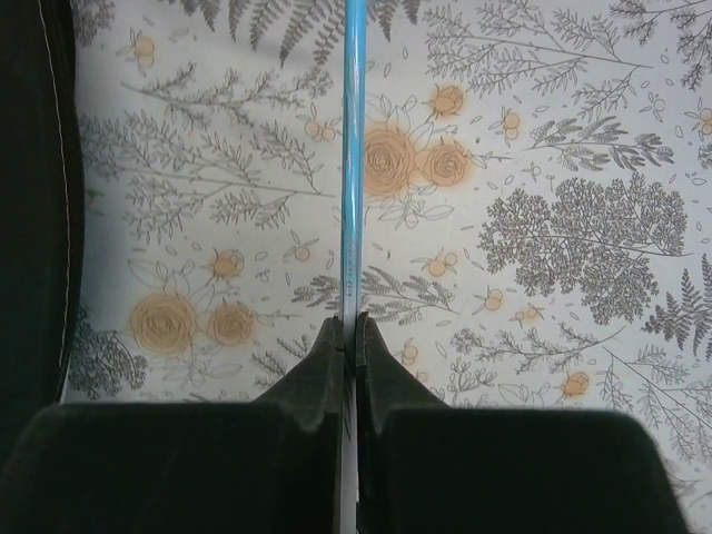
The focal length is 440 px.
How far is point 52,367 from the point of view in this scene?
21.4cm

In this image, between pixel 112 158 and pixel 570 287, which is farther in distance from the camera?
pixel 570 287

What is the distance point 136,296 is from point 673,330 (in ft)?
1.237

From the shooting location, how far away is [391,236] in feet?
0.930

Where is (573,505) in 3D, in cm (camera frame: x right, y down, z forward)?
(1.5, 1.6, 2.9)

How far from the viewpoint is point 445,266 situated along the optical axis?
0.291m

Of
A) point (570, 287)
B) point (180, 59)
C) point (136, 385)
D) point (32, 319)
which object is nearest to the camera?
point (32, 319)

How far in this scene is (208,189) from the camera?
0.868 feet

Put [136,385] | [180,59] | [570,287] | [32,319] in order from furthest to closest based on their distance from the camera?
[570,287], [136,385], [180,59], [32,319]

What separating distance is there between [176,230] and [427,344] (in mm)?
178

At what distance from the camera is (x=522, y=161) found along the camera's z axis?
287 millimetres

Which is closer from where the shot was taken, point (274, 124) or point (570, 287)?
point (274, 124)

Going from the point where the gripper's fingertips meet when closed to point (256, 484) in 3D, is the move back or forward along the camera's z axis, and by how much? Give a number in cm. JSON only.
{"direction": "back", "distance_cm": 11.8}

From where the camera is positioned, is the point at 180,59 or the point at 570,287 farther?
the point at 570,287

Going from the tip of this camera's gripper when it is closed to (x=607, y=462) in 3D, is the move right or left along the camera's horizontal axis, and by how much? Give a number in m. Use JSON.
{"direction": "right", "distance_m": 0.019}

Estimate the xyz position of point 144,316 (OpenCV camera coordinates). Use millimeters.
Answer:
(-132, 28, 271)

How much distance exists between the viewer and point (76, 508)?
1.16 inches

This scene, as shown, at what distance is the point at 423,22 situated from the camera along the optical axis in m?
0.265

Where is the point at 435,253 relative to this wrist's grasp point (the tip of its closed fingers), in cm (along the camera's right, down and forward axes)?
(5.4, -3.2, 13.9)

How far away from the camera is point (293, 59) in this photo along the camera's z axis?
0.259 metres

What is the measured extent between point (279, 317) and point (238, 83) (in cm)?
14.4

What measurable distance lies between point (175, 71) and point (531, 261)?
0.255 m

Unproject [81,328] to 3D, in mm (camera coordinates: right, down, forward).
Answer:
(-170, 35, 268)

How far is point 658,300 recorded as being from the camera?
0.316 metres

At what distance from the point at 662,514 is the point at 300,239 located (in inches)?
10.09

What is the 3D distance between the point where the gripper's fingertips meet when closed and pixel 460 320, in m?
0.166

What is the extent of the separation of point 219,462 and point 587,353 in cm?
33.8
